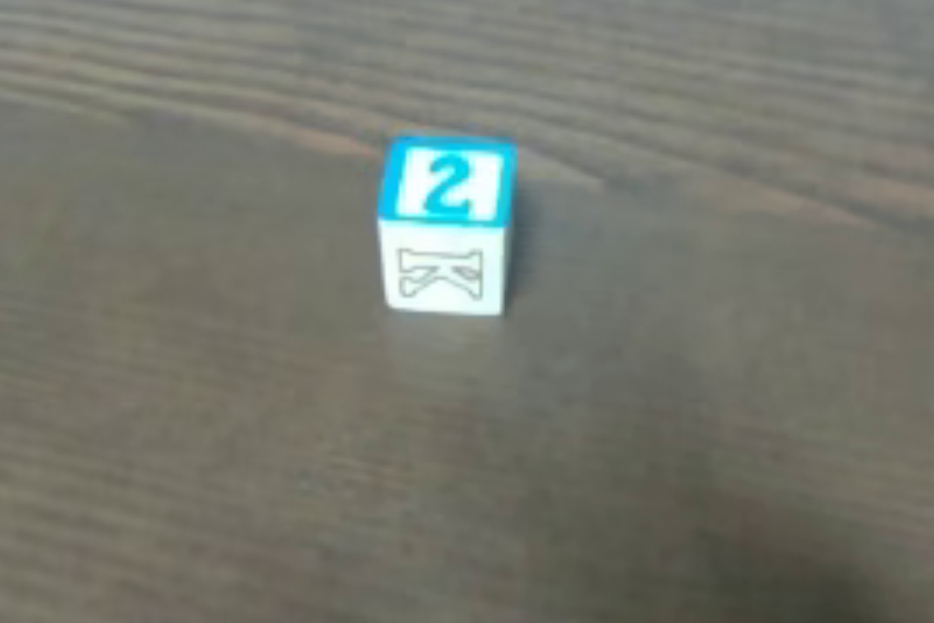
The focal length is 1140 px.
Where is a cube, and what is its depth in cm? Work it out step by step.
Location: (453, 173)
Edges: (437, 309), (451, 138)
Apparent size = √((451 - 437)² + (309 - 138)²) = 172 px
True size ≈ 4.1 cm
Depth = focal length · true size / apparent size = 1140 · 4.1 / 172 = 27.2 cm
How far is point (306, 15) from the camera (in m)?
0.355
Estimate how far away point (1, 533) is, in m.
0.238
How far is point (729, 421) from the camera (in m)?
0.262
